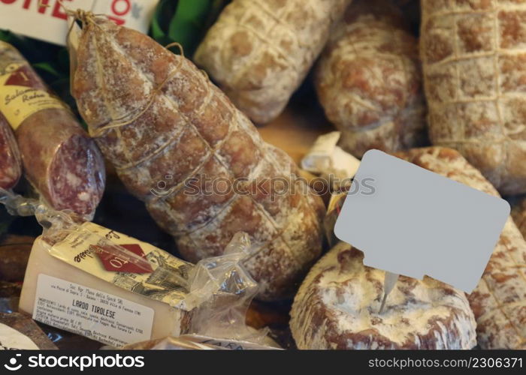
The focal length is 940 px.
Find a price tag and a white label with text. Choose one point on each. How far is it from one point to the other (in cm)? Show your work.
Price tag: at (421, 222), depth ≈ 60.0 cm
White label with text: at (92, 313), depth ≈ 62.6 cm
Gap across the image ≈ 22.3 cm
Depth gap = 62.6 - 60.0 = 2.6 cm
Straight-line distance = √(gap across the image² + depth gap²) = √(22.3² + 2.6²) = 22.5 cm
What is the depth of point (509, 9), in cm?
72.8
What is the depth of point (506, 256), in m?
0.692
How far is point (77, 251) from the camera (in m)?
0.629
